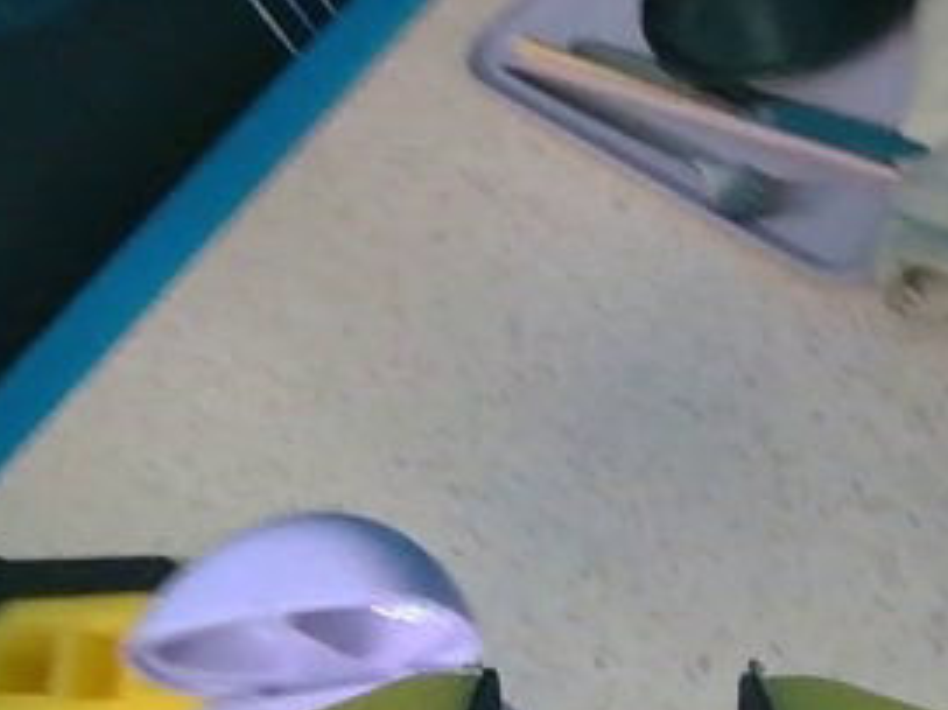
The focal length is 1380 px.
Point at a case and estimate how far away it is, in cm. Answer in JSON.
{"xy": [309, 613], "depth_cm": 16.5}
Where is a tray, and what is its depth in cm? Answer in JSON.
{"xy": [599, 1], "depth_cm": 74.9}
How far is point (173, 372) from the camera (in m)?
0.706
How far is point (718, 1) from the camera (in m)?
0.699
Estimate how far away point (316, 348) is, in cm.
67.7
